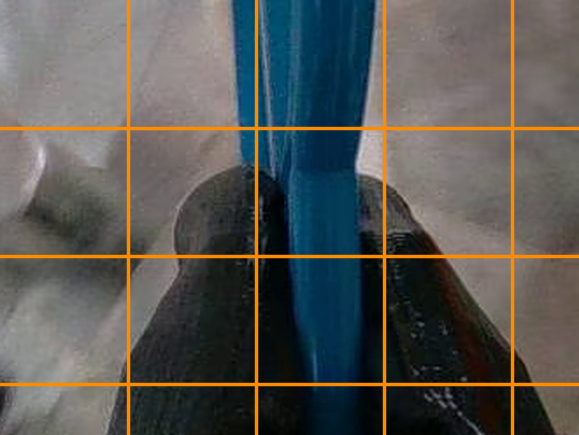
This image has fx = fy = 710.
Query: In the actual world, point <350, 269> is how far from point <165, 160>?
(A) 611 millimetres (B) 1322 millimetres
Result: (A)
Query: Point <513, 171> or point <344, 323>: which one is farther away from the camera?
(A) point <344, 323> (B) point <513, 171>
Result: (B)
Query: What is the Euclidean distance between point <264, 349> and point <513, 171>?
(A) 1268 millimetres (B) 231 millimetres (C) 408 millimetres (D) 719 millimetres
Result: (D)
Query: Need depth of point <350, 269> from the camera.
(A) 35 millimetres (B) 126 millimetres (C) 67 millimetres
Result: (C)
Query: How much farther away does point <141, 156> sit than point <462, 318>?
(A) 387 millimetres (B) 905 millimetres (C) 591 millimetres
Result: (C)
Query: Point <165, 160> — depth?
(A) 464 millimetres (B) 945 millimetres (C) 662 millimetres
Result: (C)
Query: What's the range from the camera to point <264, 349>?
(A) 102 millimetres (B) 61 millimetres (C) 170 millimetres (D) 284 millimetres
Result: (B)
